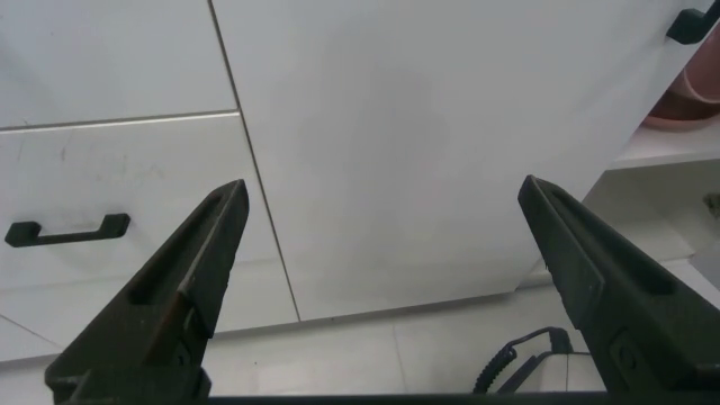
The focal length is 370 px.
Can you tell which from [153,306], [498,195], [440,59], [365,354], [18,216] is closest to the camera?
[153,306]

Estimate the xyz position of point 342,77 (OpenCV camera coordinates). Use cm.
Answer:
(-1.1, -10.0, 27.9)

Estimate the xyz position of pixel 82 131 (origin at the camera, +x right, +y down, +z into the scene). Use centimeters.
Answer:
(-21.1, -6.0, 27.9)

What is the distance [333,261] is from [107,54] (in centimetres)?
33.4

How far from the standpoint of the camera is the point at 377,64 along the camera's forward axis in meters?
0.28

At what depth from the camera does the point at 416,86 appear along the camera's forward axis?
0.30 metres

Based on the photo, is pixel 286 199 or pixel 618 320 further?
pixel 286 199

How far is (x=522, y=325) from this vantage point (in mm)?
739

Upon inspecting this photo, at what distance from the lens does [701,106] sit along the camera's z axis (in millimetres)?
476

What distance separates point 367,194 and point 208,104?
0.18 m

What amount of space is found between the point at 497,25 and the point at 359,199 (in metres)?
0.21

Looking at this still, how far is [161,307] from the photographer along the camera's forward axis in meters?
0.08

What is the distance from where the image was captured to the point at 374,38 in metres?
0.26

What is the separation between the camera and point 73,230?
14.31 inches

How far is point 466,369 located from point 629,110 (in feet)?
1.70

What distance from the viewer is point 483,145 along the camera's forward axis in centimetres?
36.5

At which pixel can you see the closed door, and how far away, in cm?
(393,146), 34.5 cm
